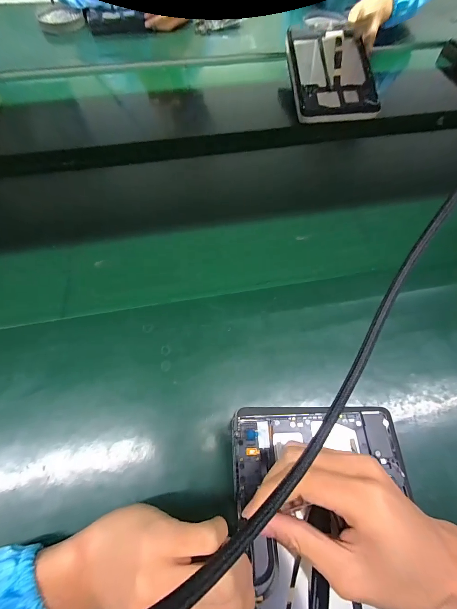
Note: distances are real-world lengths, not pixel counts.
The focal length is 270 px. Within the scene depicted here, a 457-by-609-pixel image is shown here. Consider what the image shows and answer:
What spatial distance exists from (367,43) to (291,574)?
0.868 m

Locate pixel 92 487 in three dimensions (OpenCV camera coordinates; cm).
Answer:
(-13.2, 17.7, 26.3)

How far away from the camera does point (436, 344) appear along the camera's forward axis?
1.085 ft

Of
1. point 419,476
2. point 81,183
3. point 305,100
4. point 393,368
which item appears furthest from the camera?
point 81,183

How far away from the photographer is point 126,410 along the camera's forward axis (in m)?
0.296

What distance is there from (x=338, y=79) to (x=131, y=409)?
2.251 ft

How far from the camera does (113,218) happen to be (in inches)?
29.24

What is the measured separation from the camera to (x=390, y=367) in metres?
0.321

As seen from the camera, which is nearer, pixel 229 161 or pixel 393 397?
pixel 393 397

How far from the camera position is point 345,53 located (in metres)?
0.548

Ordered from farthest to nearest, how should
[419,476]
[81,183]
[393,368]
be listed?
[81,183] > [393,368] > [419,476]

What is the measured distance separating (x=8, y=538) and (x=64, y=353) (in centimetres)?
16.9

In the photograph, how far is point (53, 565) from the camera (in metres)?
0.200

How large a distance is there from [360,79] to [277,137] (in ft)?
0.618

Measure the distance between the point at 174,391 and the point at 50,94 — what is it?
0.809 m

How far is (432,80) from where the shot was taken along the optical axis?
0.665 meters

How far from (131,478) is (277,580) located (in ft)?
0.496

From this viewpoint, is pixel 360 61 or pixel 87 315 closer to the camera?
pixel 87 315

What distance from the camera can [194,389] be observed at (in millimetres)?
307

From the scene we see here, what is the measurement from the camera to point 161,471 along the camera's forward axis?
27.0 cm

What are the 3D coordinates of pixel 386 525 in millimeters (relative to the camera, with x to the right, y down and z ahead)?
(94, 132, 163)

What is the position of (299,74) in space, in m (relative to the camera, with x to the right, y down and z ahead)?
(0.141, -0.453, 0.538)

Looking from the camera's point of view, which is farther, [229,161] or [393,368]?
[229,161]
